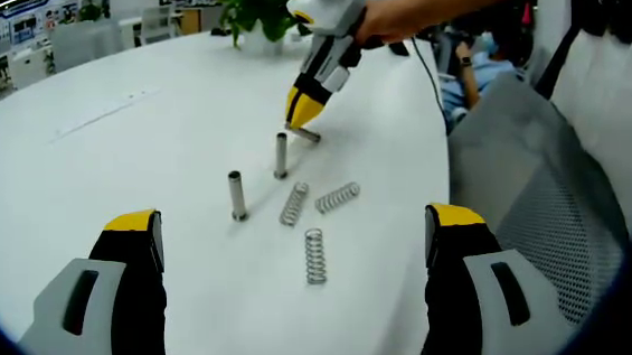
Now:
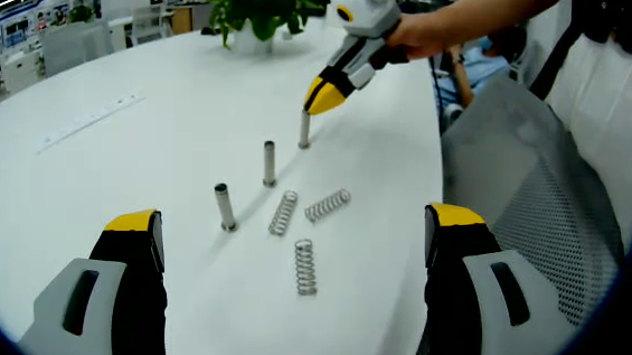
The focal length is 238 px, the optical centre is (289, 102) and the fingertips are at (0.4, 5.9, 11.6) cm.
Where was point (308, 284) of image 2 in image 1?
[317, 273]
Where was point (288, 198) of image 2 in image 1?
[298, 190]
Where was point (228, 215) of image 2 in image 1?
[240, 204]
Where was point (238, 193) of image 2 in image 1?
[249, 184]
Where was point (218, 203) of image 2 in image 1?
[231, 191]
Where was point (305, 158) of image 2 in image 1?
[315, 152]
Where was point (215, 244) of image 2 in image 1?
[225, 234]
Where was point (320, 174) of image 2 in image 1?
[330, 167]
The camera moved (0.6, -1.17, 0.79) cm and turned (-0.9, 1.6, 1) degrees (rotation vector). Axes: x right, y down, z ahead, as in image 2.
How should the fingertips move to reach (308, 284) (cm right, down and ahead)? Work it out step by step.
In image 1: (317, 273)
Lens distortion: too large to triangulate
Depth ≈ 15.5 cm
Right of the camera ≈ 1.5 cm
Down from the camera ≈ 15.2 cm
From the fingertips = (right, down, depth) − fingertips = (1.5, 15.2, 15.5) − (0.4, 5.9, 11.6) = (1.1, 9.3, 3.9) cm
Would closing now pinch that exact spot? no
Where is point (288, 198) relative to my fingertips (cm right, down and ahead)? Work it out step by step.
In image 1: (298, 190)
Lens distortion: too large to triangulate
Depth ≈ 24.0 cm
Right of the camera ≈ -0.2 cm
Down from the camera ≈ 10.3 cm
From the fingertips = (right, down, depth) − fingertips = (-0.2, 10.3, 24.0) − (0.4, 5.9, 11.6) = (-0.6, 4.4, 12.4) cm
Would closing now pinch that exact spot? no
